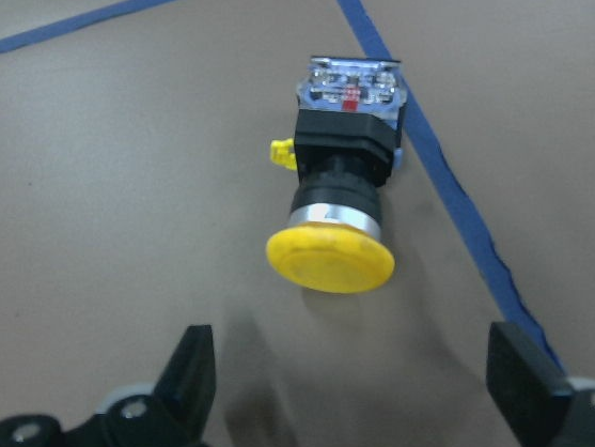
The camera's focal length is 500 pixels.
quick q: the button farther from cam than the spot at (163, 89)? True or false? false
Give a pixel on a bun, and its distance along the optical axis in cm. not visible
From the spot at (410, 25), how far is the desk located at (93, 179)? Report lengths in cm. Number only. 14.8
